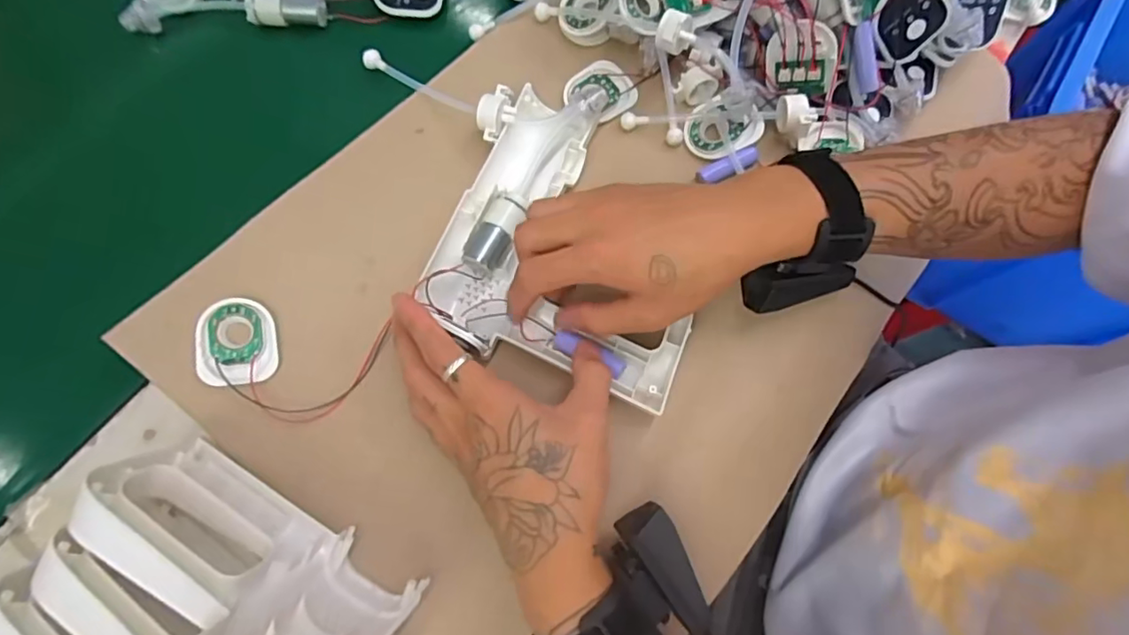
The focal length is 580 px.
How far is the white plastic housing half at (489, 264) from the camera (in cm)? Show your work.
Edge pixels: (582, 89), (488, 360)
Actual span: about 20.5 cm
Span in the image = sqrt((582 - 488)^2 + (360 - 89)^2) = 287 px
Distance from the camera = focal length * actual span / span in the image = 580 * 20.5 / 287 = 41.4 cm
